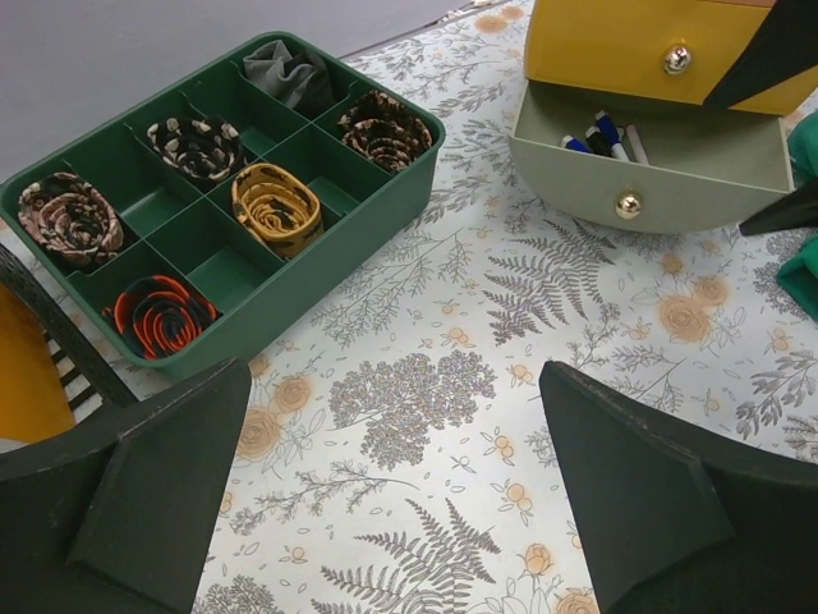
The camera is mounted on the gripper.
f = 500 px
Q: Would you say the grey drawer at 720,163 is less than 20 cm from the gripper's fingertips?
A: No
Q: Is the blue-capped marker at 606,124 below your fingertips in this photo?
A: No.
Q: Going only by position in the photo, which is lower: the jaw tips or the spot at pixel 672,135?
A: The jaw tips are lower in the photo.
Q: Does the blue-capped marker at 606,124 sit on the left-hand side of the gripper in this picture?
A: No
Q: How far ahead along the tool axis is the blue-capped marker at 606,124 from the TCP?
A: Something like 36 cm.
